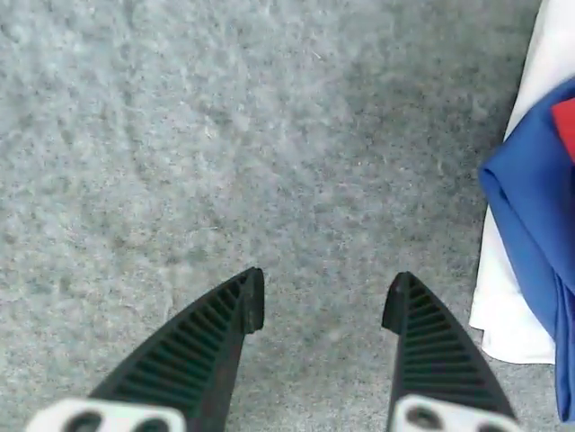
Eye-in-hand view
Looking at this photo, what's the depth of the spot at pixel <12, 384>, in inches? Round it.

9 in

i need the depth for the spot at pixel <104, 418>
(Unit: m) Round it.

0.07 m

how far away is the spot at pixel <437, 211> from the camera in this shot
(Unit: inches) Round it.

8 in

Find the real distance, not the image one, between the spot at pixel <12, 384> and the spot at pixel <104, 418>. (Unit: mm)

202 mm

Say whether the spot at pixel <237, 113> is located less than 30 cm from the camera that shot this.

Yes

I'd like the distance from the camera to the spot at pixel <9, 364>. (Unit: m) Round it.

0.22 m

